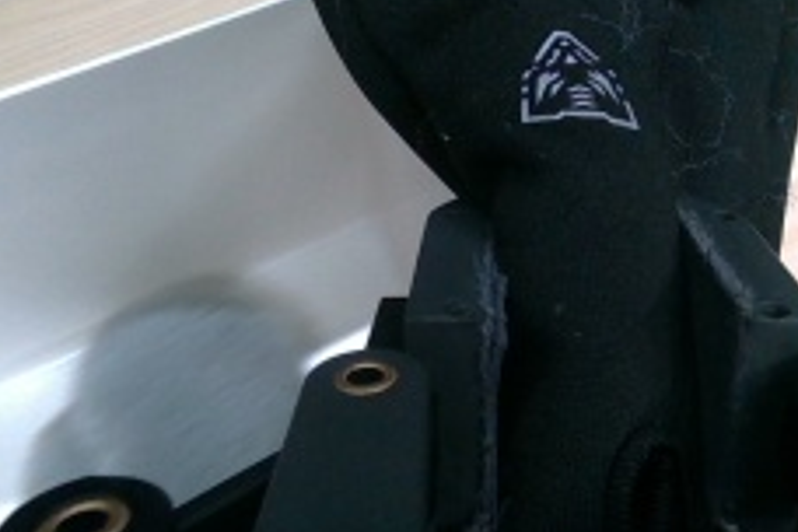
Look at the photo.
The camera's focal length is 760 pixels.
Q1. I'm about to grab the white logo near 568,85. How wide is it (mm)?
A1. 12

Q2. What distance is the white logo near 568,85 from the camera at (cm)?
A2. 9.5

